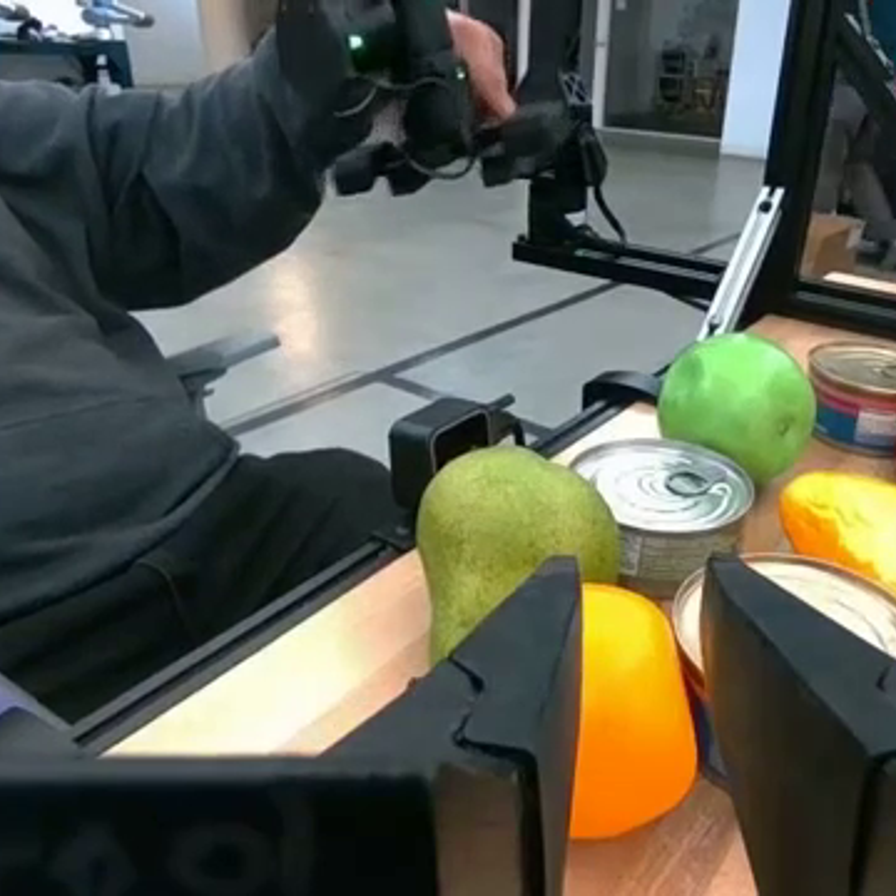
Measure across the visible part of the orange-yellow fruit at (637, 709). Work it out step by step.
True size: about 6.3 cm
Edge pixels: (631, 830), (643, 599)
Size in pixels = sqrt((643 - 631)^2 + (830 - 599)^2) = 231 px
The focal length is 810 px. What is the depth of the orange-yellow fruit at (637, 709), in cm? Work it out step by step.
Distance from the camera = focal length * true size / size in pixels = 810 * 6.3 / 231 = 22.1 cm
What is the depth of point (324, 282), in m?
3.19
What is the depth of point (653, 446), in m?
0.40
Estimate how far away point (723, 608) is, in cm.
9.1
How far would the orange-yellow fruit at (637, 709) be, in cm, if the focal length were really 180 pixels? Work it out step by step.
Distance from the camera = focal length * true size / size in pixels = 180 * 6.3 / 231 = 4.9 cm
